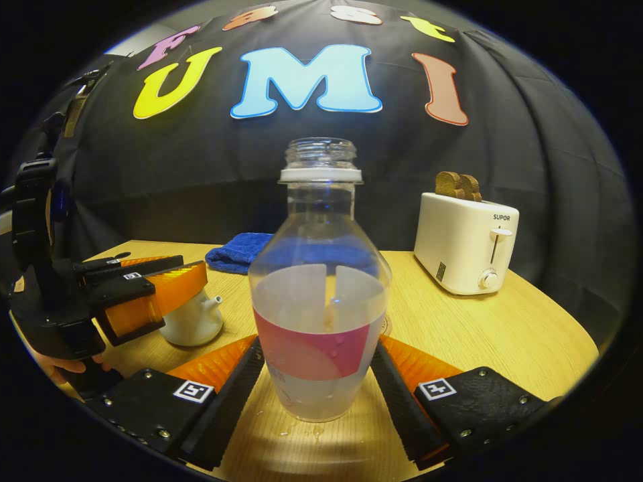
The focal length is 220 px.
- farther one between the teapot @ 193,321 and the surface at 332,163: teapot @ 193,321
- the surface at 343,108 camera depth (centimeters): 39.3
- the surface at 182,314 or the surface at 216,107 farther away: surface at 216,107
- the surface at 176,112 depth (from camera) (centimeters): 37.8
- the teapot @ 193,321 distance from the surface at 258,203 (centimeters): 35.9
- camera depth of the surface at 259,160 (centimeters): 43.5
